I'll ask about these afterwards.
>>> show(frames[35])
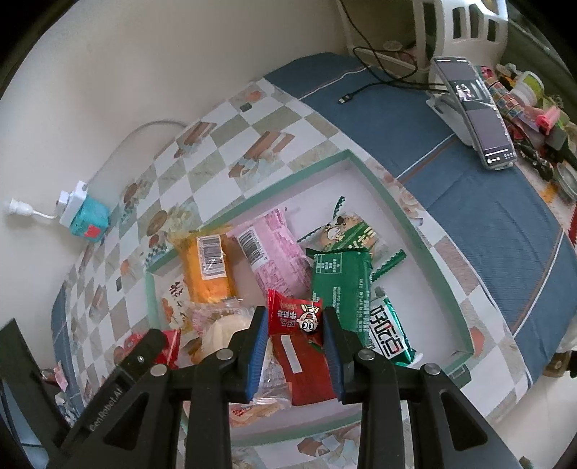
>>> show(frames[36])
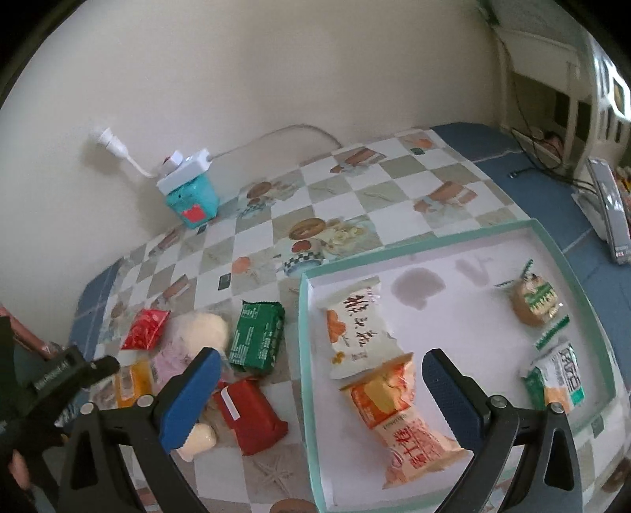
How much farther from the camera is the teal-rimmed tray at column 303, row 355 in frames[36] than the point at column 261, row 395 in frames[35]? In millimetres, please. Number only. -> 54
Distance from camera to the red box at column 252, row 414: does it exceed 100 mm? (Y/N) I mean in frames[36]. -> Y.
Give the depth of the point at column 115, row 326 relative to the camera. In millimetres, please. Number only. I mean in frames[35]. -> 281
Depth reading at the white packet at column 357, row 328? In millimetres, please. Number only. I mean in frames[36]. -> 207
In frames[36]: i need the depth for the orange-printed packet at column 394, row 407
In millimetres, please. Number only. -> 140
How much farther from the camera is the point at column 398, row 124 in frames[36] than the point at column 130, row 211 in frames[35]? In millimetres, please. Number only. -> 66
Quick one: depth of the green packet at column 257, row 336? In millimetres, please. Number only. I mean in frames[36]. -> 227
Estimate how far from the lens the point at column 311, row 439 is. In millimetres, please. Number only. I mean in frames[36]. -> 159
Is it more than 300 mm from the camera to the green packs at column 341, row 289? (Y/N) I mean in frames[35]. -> N.
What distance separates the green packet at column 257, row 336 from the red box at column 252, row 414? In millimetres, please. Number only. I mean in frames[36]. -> 77
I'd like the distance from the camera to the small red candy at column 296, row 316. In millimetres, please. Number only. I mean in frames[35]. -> 112
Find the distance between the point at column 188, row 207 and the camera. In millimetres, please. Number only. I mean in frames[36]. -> 390
